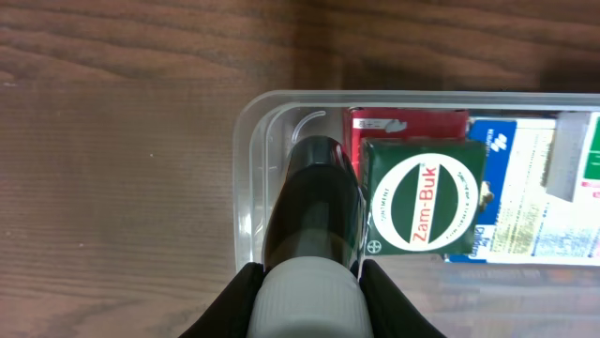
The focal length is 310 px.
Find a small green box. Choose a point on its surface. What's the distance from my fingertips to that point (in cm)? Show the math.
Where the fingertips would meet: at (299, 277), depth ≈ 9.5 cm
Small green box: at (422, 174), depth ≈ 15.4 cm
Forward = object depth - fingertip depth = 15.4 - 9.5 = 5.9 cm
Right of the fingertips ≈ 6.2 cm
Down from the fingertips ≈ -3.1 cm
Total distance = √(forward² + right² + down²) = √(5.9² + 6.2² + (-3.1)²) = 9.1 cm
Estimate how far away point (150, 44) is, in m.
0.201
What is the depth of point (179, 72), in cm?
20.6
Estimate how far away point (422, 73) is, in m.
0.204
